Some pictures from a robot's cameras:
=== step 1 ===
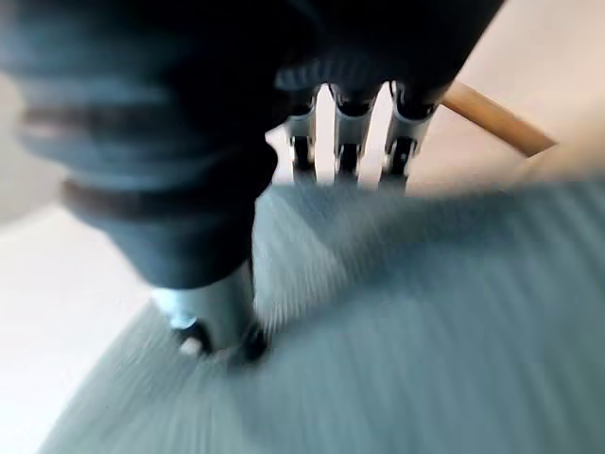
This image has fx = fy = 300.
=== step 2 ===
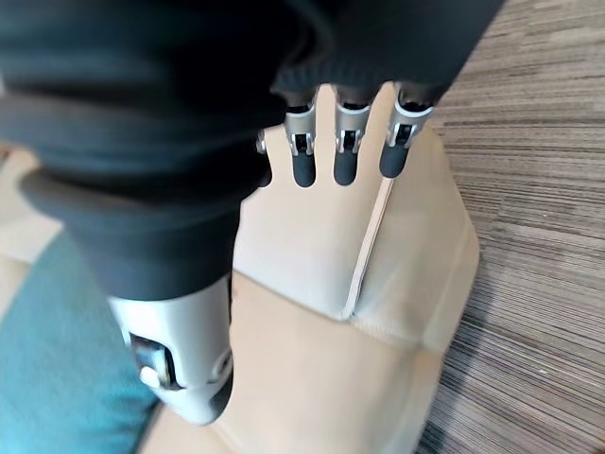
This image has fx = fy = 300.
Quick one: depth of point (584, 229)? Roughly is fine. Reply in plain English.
In camera coordinates, point (584, 229) has a depth of 0.51 m.
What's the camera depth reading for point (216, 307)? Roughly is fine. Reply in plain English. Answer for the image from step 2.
Point (216, 307) sits 0.07 m from the camera.
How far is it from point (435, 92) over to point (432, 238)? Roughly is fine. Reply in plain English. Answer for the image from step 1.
The 3D distance between point (435, 92) and point (432, 238) comes to 0.05 m.
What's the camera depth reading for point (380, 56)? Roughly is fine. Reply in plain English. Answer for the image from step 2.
Point (380, 56) lies at roughly 0.07 m from the camera.
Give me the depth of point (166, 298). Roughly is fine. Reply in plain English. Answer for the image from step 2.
The estimated depth of point (166, 298) from the camera is 0.06 m.
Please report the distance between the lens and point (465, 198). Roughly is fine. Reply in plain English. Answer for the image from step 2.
In camera coordinates, point (465, 198) has a depth of 0.65 m.
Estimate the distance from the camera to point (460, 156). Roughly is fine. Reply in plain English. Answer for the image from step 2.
From where the picture was taken, point (460, 156) is about 0.69 m away.
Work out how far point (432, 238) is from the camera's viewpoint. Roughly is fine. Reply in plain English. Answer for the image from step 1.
From the look of it, point (432, 238) is 0.09 m from the camera.
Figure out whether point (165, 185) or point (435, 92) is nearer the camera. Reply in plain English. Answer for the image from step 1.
Of point (435, 92) and point (165, 185), the lower depth value goes to point (165, 185).
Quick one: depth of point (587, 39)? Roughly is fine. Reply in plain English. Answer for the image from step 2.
The range from the camera to point (587, 39) is 0.61 m.
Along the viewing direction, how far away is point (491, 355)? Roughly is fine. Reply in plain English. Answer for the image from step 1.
Seen from the camera, point (491, 355) lies at a depth of 0.06 m.
